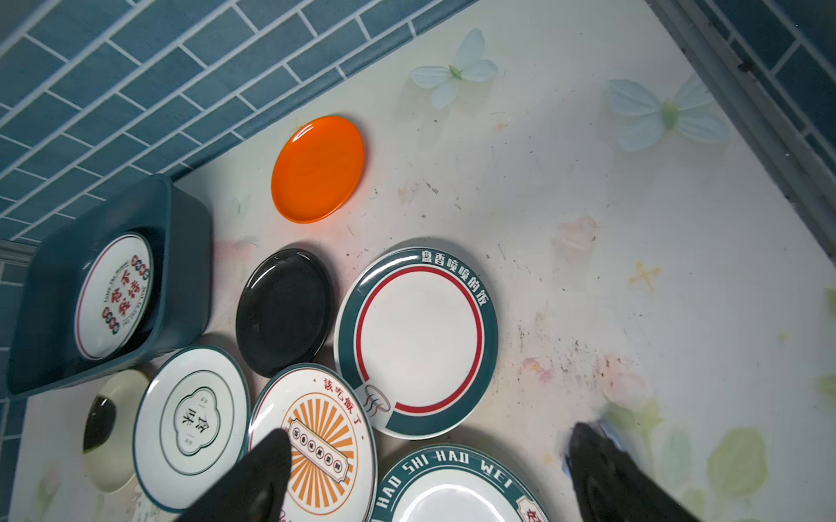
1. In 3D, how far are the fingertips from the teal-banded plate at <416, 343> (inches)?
8.8 in
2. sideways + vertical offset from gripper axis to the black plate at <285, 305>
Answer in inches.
left 7.0 in, down 4.7 in
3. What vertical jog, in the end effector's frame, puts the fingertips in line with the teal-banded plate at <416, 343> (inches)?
down 4.7 in
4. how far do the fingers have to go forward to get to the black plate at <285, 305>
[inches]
10.4 in
